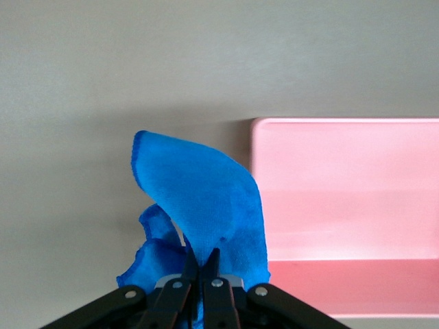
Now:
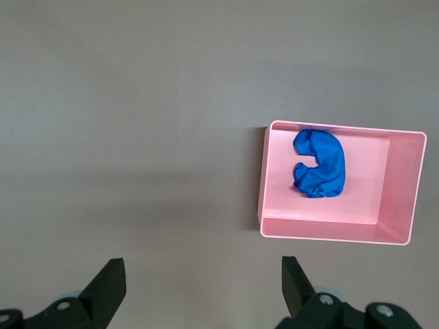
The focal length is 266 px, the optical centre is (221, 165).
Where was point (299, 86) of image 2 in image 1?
[309, 39]
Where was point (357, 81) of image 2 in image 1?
[422, 18]
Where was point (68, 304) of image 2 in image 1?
on the gripper
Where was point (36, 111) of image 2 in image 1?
out of view
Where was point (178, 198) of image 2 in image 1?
[120, 245]
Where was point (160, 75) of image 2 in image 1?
[45, 40]
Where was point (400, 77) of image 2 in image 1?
out of view
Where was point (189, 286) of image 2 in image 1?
out of view
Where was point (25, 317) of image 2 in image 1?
on the gripper
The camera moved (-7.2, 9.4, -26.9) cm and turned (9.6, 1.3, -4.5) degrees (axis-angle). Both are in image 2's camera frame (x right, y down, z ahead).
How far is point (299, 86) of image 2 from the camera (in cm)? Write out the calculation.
Same point in image 1: (309, 39)
Lens distortion: small
Corrected for the turn = (309, 39) rotated by (-9.6, -1.3, 4.5) degrees = (305, 97)
Shift in y = 97 - 86 = 11 px
Pixels from centre = 97 - 165 = -68 px
Depth = (focal length * move down - pixels from centre * move ahead) / shift = (266 * 9.4 - (-68) * (-26.9)) / 11 = (2500.4 - 1829.2) / 11 = 671.2 / 11 = 61.0 cm
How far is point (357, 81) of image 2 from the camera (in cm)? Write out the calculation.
Same point in image 1: (422, 18)
Lens distortion: small
Corrected for the turn = (422, 18) rotated by (-9.6, -1.3, 4.5) degrees = (408, 88)
Shift in x = 408 - 357 = 51 px
Pixels from centre = 408 - 221 = 187 px
Depth = (focal length * move right - pixels from centre * move ahead) / shift = (266 * (-7.2) - 187 * (-26.9)) / 51 = (-1915.2 - (-5030.3)) / 51 = 3115.1 / 51 = 61.1 cm
